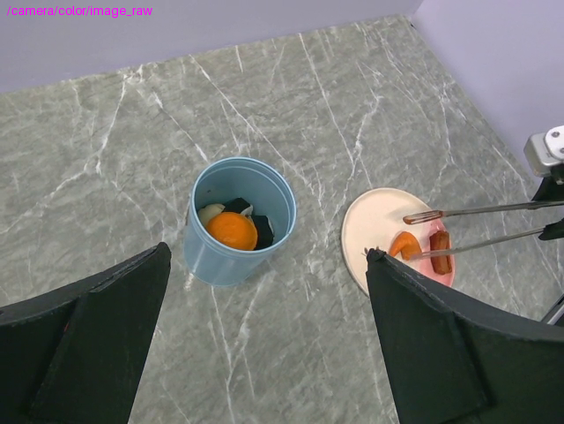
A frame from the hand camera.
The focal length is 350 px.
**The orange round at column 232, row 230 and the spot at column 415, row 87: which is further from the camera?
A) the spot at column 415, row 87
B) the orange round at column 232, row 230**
A) the spot at column 415, row 87

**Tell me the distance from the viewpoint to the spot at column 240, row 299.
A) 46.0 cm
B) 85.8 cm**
A) 46.0 cm

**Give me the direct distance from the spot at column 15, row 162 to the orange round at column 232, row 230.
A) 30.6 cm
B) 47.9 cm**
A) 30.6 cm

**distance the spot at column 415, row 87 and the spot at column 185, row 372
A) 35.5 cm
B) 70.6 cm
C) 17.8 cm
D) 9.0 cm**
B) 70.6 cm

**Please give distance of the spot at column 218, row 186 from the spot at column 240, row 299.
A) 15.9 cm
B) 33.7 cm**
A) 15.9 cm

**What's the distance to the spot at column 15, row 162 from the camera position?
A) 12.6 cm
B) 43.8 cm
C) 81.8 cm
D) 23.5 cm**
B) 43.8 cm

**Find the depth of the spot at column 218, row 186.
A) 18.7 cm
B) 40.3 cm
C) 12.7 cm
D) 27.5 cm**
B) 40.3 cm

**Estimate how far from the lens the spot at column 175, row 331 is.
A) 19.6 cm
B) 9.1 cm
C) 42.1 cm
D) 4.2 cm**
C) 42.1 cm

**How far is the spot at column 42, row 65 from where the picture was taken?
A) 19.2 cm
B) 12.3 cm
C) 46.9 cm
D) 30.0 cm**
C) 46.9 cm

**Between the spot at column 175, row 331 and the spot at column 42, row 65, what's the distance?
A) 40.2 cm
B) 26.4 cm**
A) 40.2 cm

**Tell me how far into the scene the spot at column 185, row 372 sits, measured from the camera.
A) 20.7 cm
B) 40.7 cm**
B) 40.7 cm

